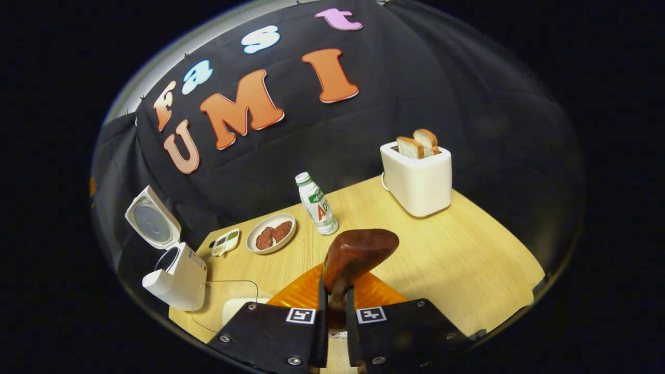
<question>For this image, determine the depth of the dark reddish-brown wooden spoon at (358, 252). [m]</question>
<answer>0.071</answer>
<question>Guess how far the pale wooden bench at (467, 249) is from the lens. [m]</question>
<answer>0.230</answer>
<question>Tell me if the spot at pixel (257, 238) is farther away than the spot at pixel (452, 225). Return a boolean.</question>
<answer>True</answer>
